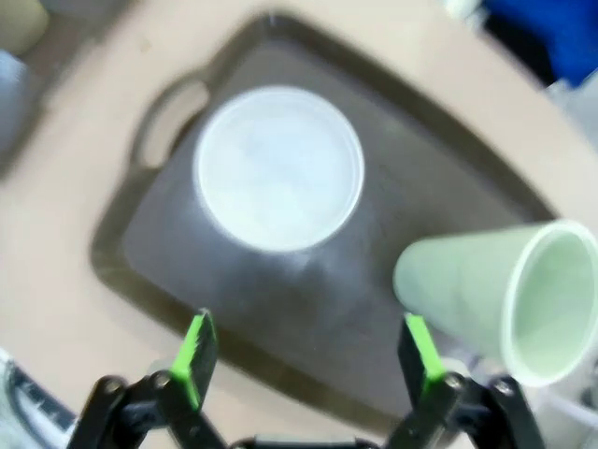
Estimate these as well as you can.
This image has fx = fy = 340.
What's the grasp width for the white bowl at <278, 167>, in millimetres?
117 millimetres.
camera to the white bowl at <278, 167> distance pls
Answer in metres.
0.251 metres.
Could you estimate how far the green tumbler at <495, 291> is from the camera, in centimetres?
14.2 centimetres.
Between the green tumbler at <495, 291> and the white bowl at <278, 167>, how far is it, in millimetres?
173 millimetres.
